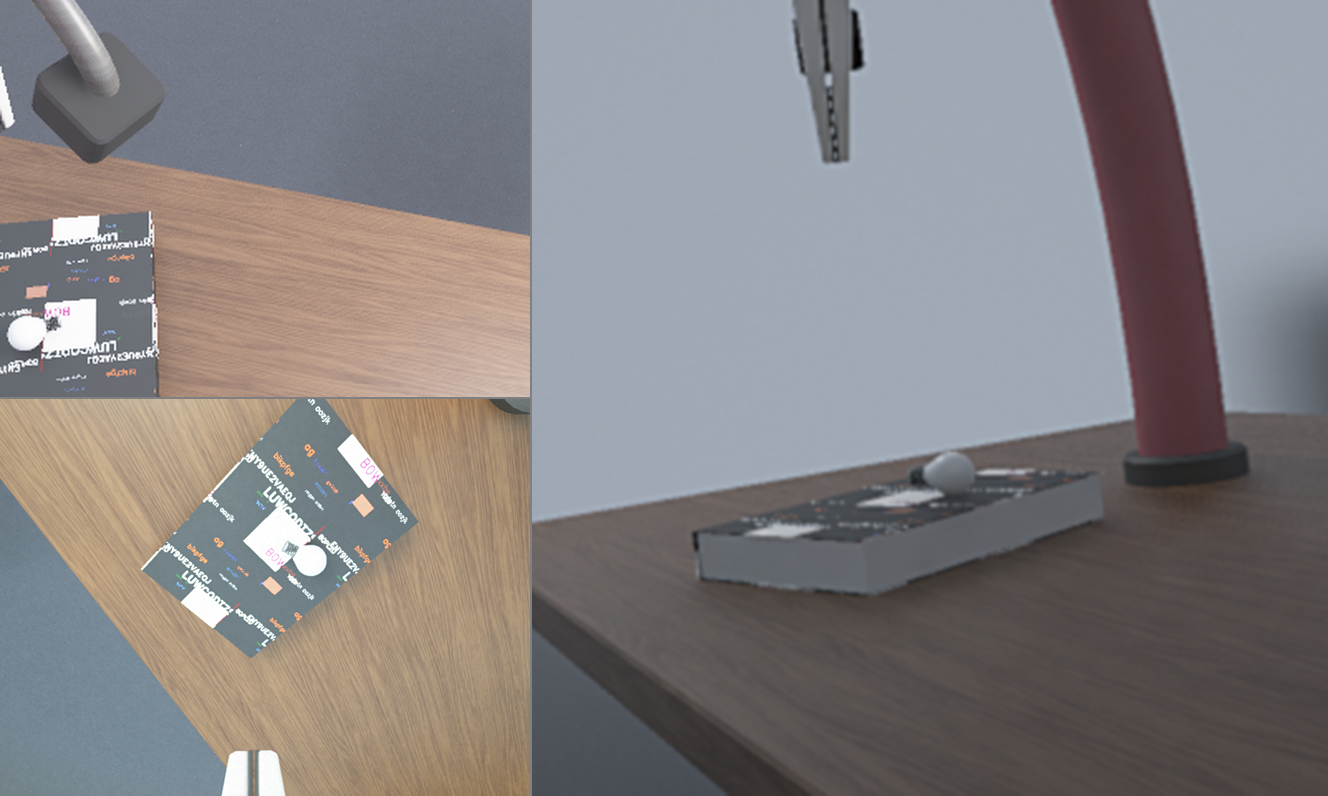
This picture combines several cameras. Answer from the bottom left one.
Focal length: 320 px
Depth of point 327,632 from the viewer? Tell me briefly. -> Roughly 36.7 cm.
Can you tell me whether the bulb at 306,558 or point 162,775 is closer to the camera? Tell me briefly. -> The bulb at 306,558.
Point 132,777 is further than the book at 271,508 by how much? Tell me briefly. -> It's 157.7 cm deeper.
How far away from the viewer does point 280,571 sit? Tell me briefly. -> 30.1 cm.
